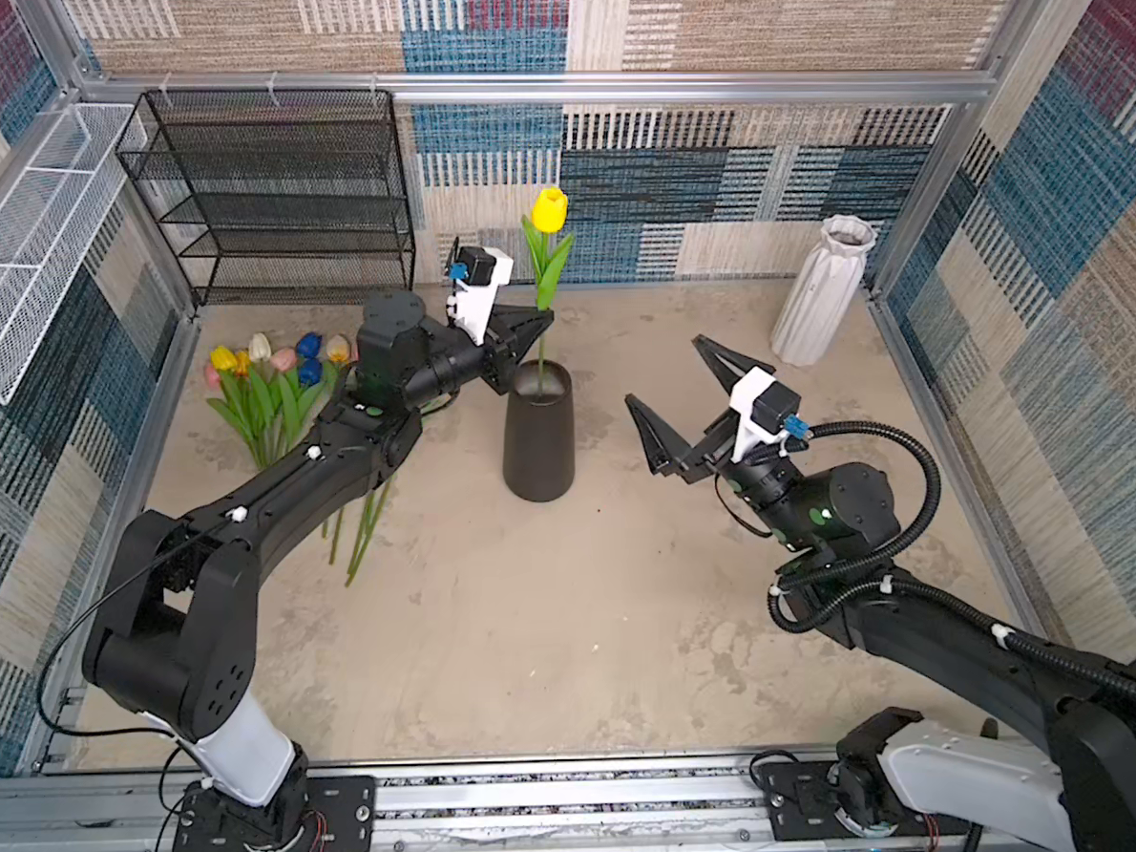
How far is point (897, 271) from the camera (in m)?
1.243
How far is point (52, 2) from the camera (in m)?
0.870
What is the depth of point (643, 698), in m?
0.825
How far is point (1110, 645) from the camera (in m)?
0.819
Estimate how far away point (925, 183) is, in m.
1.108
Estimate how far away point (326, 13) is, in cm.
90.6
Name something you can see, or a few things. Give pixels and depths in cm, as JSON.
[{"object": "black tapered vase", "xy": [538, 439], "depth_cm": 94.2}, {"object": "white ribbed vase", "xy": [811, 314], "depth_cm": 104.6}, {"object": "black wire shelf rack", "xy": [259, 197], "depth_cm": 112.2}, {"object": "aluminium front rail", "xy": [444, 813], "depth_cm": 75.7}]
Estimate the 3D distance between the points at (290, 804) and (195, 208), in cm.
84.0
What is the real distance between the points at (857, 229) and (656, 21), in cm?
39.2
